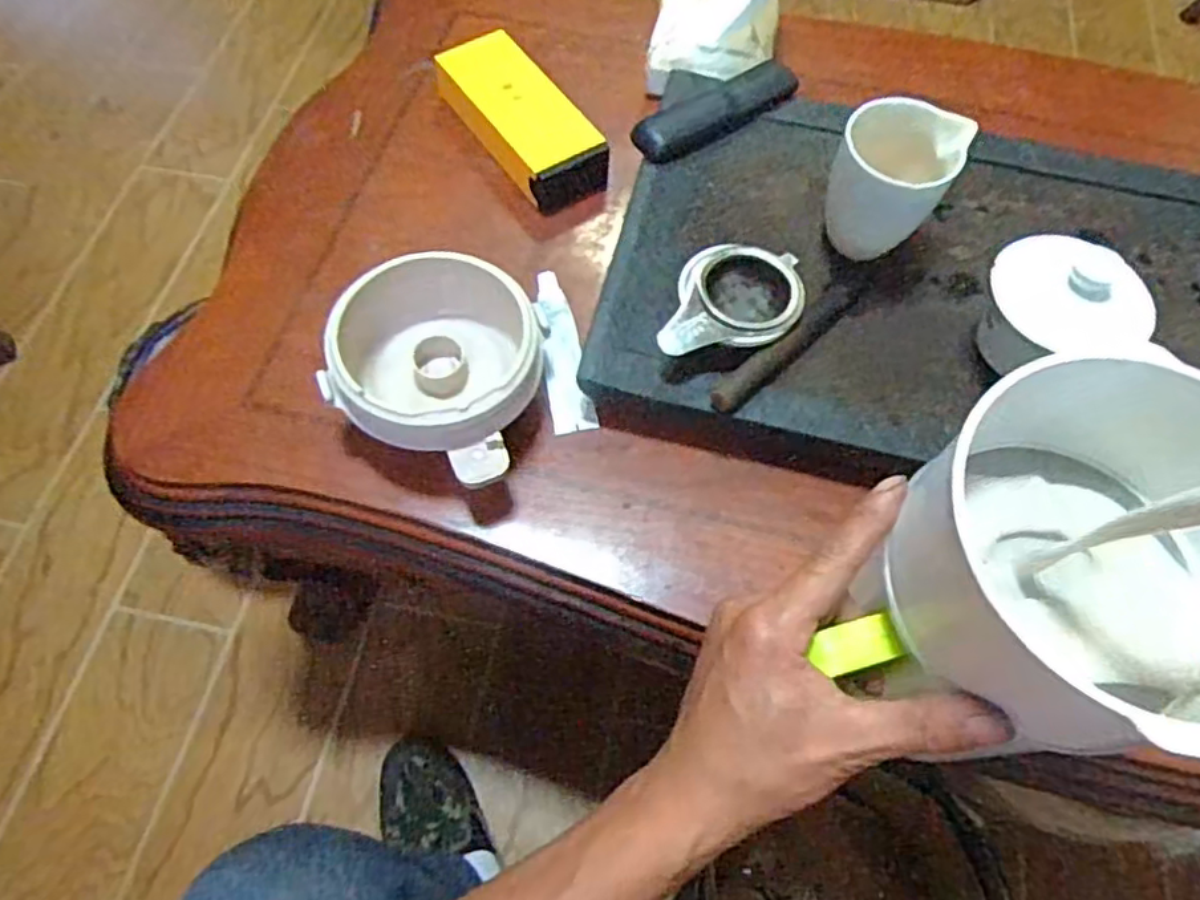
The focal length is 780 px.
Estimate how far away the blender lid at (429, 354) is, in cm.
47.8
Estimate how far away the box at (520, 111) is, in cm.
61.2
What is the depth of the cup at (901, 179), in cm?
51.2
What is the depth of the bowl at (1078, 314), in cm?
47.2
